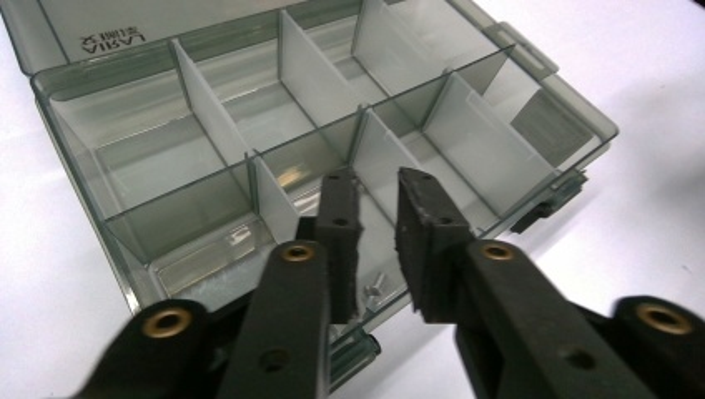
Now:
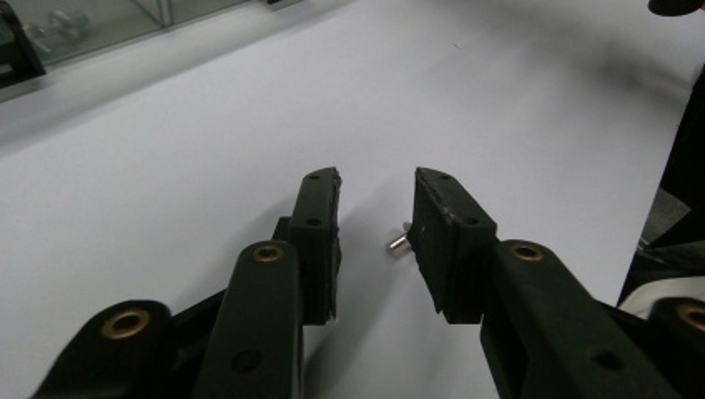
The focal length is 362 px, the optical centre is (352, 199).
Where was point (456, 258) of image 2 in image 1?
on the gripper
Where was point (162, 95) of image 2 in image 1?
[436, 356]
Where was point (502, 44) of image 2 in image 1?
out of view
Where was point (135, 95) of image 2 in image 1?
[416, 357]
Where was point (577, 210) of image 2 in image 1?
out of view
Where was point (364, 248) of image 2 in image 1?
out of view
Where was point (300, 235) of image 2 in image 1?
on the gripper
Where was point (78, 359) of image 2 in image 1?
on the gripper
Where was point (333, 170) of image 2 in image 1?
on the gripper
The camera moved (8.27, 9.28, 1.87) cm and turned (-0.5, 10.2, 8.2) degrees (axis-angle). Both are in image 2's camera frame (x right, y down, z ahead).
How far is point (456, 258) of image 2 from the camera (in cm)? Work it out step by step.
Match in image 1: it moves with the camera, so can't triangulate
Depth by eye ≈ 7.7 cm
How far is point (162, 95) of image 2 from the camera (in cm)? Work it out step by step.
Match in image 1: (436, 356)
Lens distortion: small
Corrected for the turn = (436, 356) rotated by (0.5, -10.2, -8.2) degrees = (391, 339)
Shift in y = 339 - 95 = 244 px
Pixels from centre = 339 - 199 = 140 px
Depth = (focal length × move down - pixels from centre × move ahead) / shift = (362 × 9.28 - 140 × 1.87) / 244 = (3359.36 - 261.8) / 244 = 3097.56 / 244 = 12.7 cm
